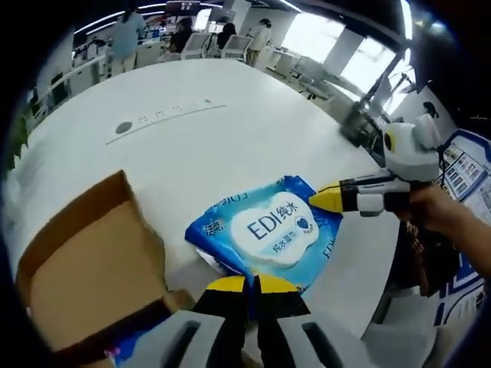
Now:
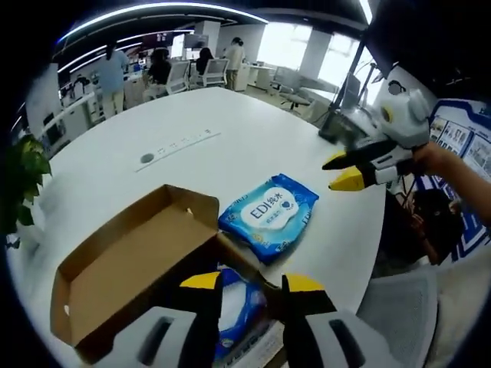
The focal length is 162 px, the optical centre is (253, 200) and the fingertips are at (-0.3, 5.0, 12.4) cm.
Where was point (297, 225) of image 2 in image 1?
[316, 258]
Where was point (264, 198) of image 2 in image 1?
[271, 206]
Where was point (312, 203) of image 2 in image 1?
[336, 227]
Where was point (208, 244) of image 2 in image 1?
[152, 308]
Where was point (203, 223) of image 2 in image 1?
[152, 267]
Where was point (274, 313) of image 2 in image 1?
out of view
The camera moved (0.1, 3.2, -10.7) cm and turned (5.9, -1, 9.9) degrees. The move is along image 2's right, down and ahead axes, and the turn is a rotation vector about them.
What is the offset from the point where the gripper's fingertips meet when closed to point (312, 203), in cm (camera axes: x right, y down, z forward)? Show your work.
Match in image 1: (336, 227)
Lens distortion: too large to triangulate
Estimated depth ≈ 28.5 cm
Right of the camera ≈ 11.0 cm
Down from the camera ≈ 0.6 cm
Offset = (right, down, depth) − fingertips = (11.0, 0.6, 28.5) − (-0.3, 5.0, 12.4) = (11.3, -4.4, 16.1) cm
Between the fingers? no
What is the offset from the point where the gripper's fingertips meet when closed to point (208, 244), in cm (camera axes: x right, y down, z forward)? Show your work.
Match in image 1: (152, 308)
Lens distortion: too large to triangulate
Estimated depth ≈ 17.4 cm
Right of the camera ≈ -5.1 cm
Down from the camera ≈ 5.1 cm
Offset = (right, down, depth) − fingertips = (-5.1, 5.1, 17.4) − (-0.3, 5.0, 12.4) = (-4.8, 0.1, 5.0) cm
Between the fingers? no
